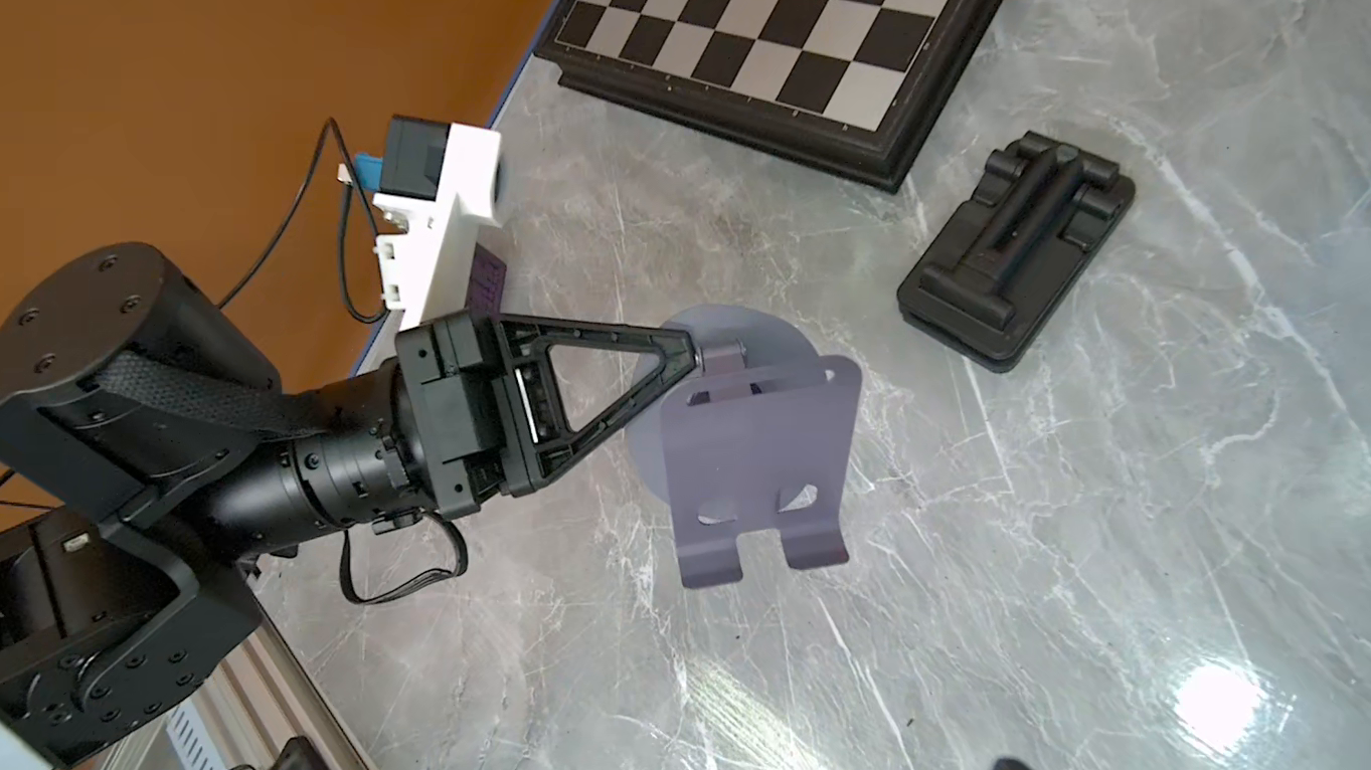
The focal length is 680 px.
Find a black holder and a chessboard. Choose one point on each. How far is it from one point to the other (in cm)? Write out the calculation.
Black holder: at (1013, 246), depth ≈ 34.9 cm
Chessboard: at (779, 16), depth ≈ 44.7 cm
Difference in the image plane ≈ 19.3 cm
Depth difference = 44.7 − 34.9 = 9.8 cm
Distance = √(difference in the image plane² + depth difference²) = √(19.3² + 9.8²) = 21.6 cm
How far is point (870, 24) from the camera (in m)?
0.413
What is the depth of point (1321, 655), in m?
0.284
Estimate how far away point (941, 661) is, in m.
0.348
